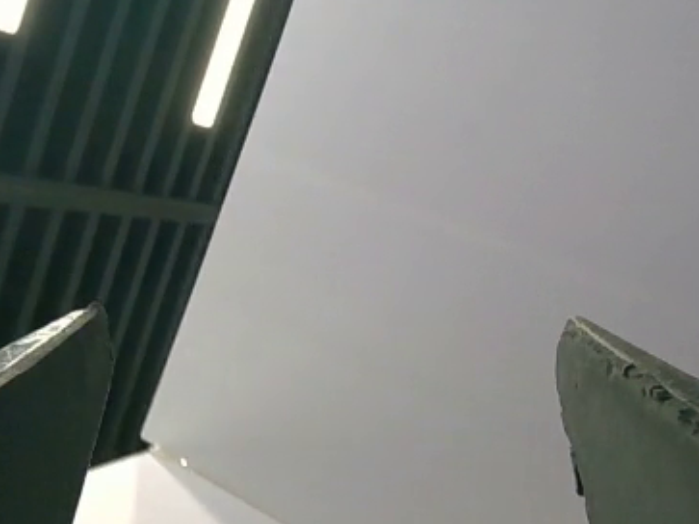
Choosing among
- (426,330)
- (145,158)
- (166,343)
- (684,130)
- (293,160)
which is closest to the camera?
(684,130)

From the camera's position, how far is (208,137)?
2695mm

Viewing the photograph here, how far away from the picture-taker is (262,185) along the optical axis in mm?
903

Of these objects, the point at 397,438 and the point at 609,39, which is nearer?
the point at 609,39

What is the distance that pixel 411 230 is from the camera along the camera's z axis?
0.826 metres

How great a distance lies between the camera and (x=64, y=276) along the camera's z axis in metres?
2.354

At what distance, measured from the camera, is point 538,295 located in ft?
2.520

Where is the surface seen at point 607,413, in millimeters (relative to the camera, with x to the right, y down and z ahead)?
(41, 24, 122)

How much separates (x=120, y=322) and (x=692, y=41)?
231.5 centimetres

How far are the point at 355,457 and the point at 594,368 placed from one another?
28.94 inches

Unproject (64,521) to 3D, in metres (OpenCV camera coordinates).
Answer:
(-0.049, 0.044, 0.129)

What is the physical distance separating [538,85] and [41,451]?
0.733 meters

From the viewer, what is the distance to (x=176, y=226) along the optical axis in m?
2.726

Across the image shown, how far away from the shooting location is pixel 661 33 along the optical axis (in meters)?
0.729

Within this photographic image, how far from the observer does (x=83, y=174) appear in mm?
2252

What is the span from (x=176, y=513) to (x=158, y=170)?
1870 millimetres

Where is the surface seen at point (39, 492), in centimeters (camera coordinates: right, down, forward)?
(-4.8, 3.6, 11.7)

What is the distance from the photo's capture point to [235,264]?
2.989ft

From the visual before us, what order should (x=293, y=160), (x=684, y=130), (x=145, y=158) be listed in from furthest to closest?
(x=145, y=158) → (x=293, y=160) → (x=684, y=130)

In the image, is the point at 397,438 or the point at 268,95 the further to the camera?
the point at 268,95

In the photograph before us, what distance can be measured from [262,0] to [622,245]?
2210mm

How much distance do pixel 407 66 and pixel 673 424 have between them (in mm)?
774
